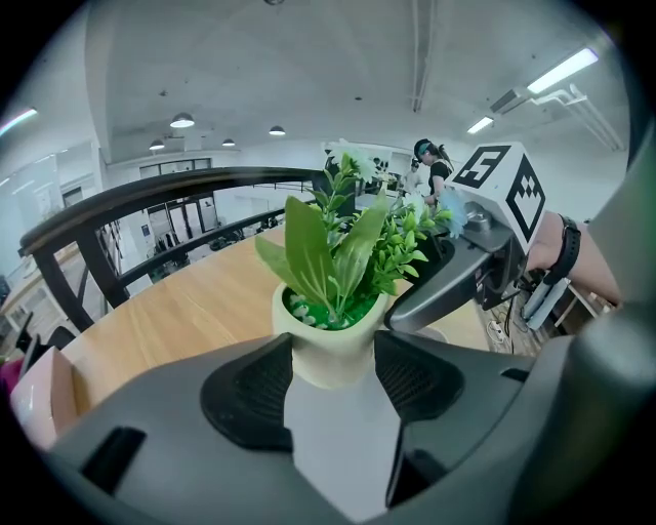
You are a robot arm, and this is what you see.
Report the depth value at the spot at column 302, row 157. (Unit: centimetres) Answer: I'd say 541 centimetres.
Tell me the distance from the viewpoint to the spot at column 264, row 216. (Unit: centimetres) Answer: I'd estimate 76 centimetres.
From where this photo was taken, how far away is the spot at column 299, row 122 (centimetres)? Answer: I'd say 453 centimetres.
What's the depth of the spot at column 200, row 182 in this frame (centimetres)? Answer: Its depth is about 38 centimetres.
